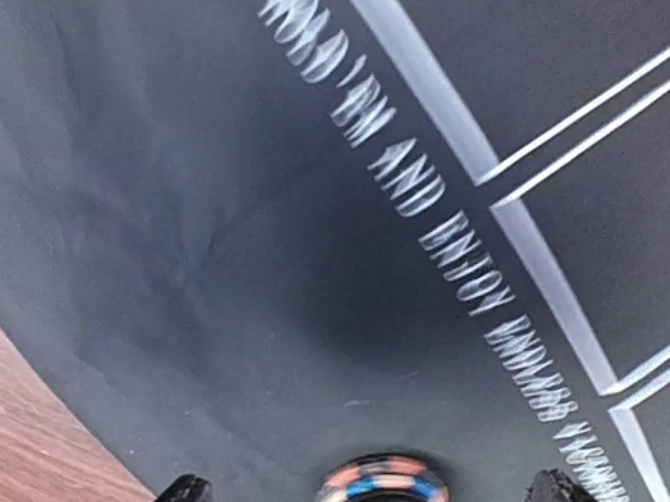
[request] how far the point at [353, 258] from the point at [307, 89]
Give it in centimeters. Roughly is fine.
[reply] Approximately 4 cm.
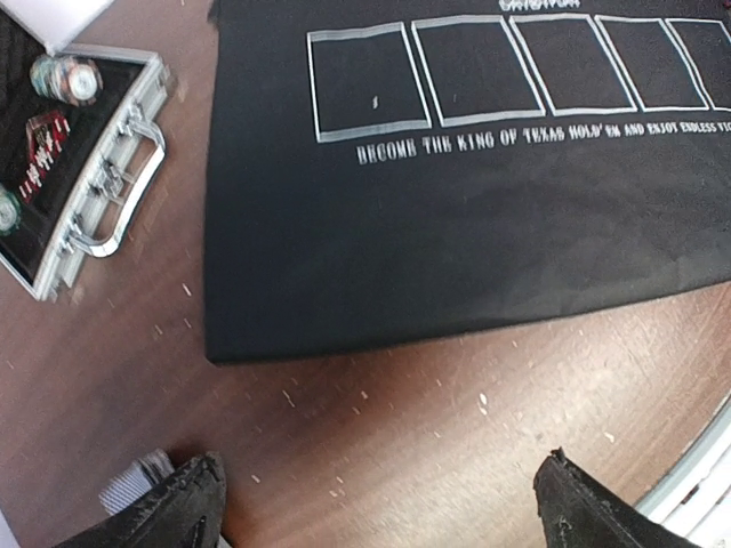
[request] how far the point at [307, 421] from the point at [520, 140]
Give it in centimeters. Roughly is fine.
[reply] Approximately 21 cm.
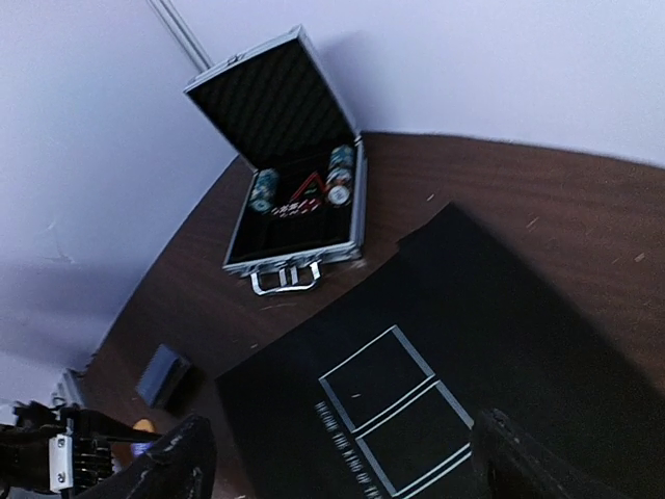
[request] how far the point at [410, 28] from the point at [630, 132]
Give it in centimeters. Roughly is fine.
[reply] Approximately 32 cm.
